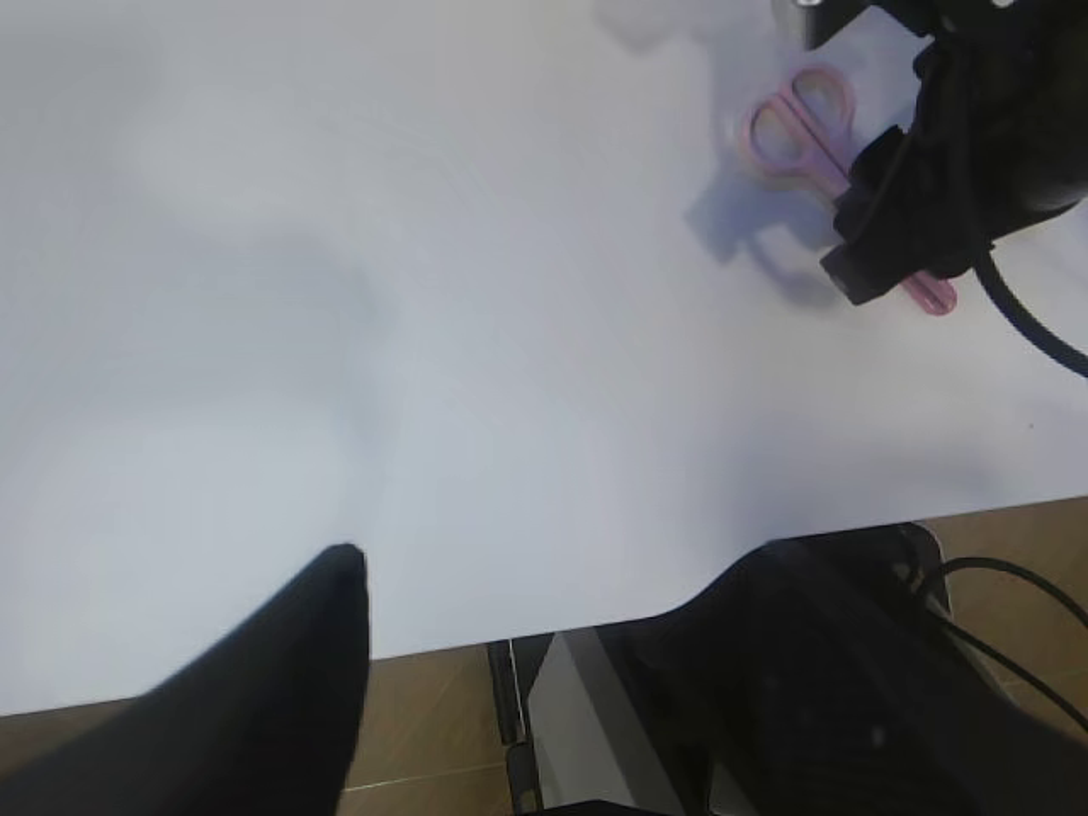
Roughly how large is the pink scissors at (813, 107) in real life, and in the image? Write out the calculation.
Real size ≈ 5.1 cm
Endpoints: (786, 177), (829, 67)
Apparent size = √((829 - 786)² + (177 - 67)²) = 118 px
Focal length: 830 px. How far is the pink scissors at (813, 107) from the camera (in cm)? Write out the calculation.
Distance = focal length · real size / apparent size = 830 · 5.1 / 118 = 35.9 cm
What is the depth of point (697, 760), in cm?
66.9
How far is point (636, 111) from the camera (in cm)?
35.5
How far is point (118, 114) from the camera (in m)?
0.335
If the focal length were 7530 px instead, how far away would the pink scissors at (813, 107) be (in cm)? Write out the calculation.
Distance = focal length · real size / apparent size = 7530 · 5.1 / 118 = 325.4 cm
